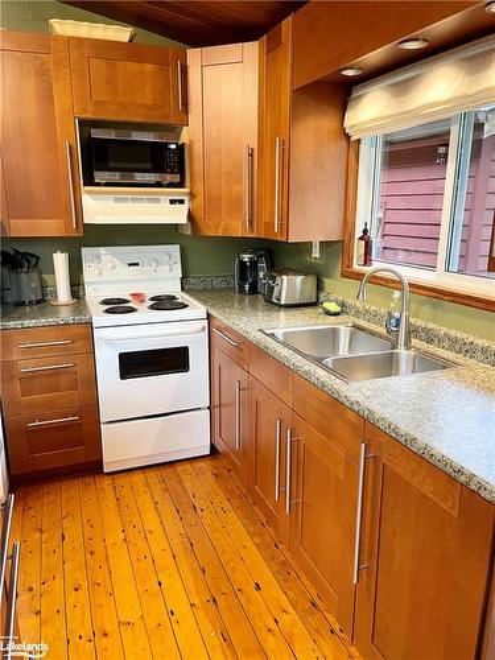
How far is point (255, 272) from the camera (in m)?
2.971
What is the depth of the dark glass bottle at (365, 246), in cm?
239.5
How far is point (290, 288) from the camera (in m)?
2.576
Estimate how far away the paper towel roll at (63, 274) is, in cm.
272.5
